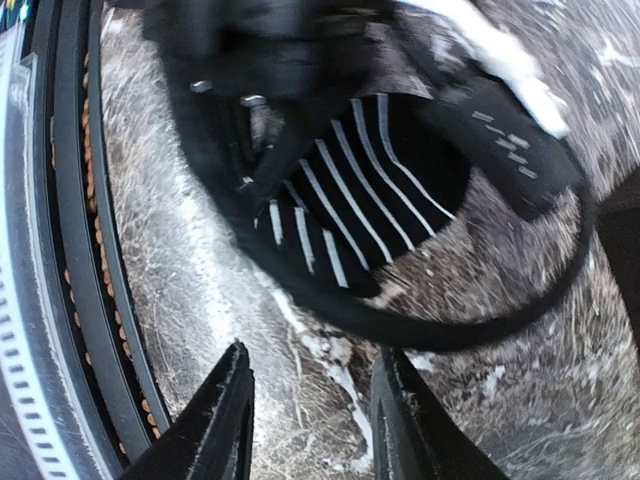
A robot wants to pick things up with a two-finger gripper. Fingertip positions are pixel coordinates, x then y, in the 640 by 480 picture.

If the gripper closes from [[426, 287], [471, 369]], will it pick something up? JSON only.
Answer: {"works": true}

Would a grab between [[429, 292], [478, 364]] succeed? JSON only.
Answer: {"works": true}

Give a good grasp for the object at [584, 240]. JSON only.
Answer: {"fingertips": [[481, 402], [561, 210]]}

